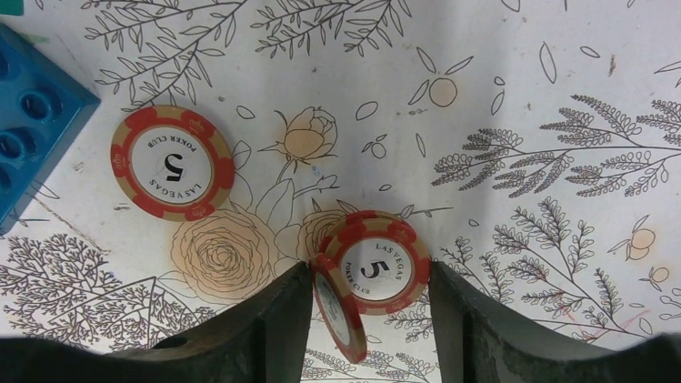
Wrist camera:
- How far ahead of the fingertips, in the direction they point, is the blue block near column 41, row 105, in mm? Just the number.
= 18
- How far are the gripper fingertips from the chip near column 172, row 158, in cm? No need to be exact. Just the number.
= 8
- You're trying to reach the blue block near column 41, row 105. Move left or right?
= left
